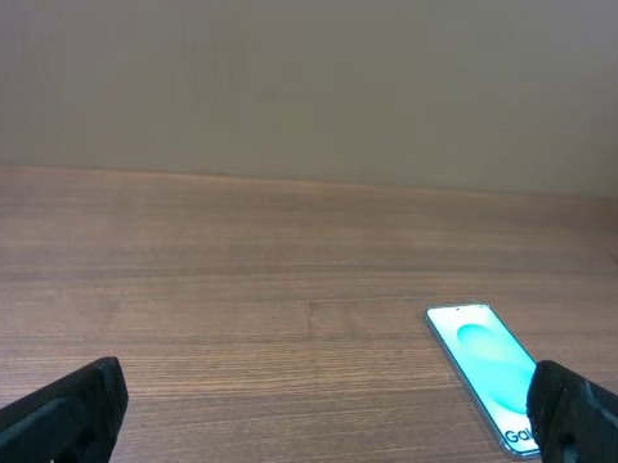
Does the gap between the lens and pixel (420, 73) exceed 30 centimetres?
Yep.
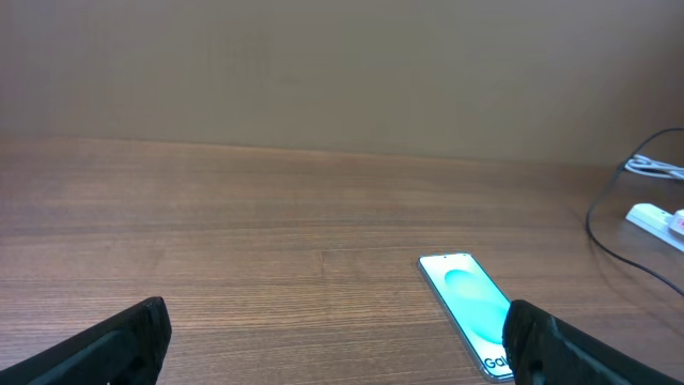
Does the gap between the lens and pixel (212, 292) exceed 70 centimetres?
Nope.
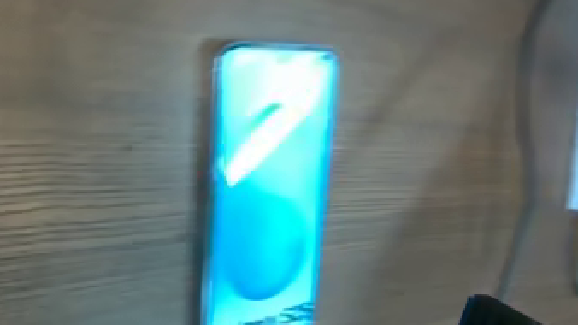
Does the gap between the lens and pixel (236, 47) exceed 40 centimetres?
Nope.
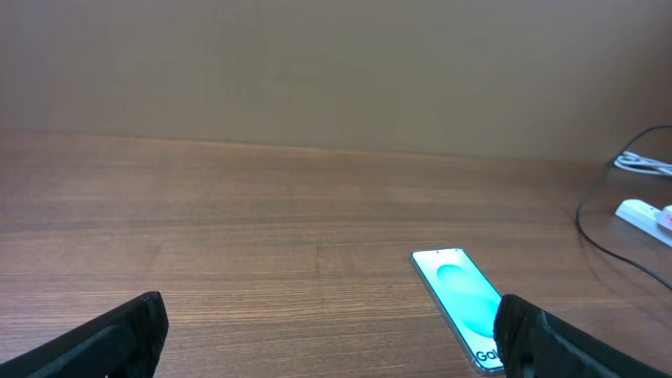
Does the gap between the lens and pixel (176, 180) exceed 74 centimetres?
Nope.
